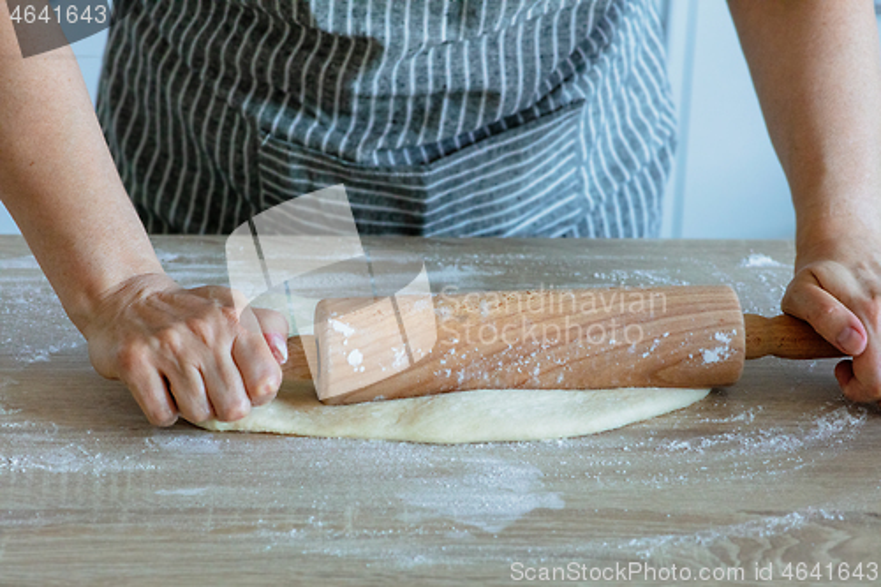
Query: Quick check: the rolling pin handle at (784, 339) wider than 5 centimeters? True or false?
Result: False.
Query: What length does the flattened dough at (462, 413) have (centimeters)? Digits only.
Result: 28.5
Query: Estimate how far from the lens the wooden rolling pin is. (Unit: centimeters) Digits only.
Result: 69.0
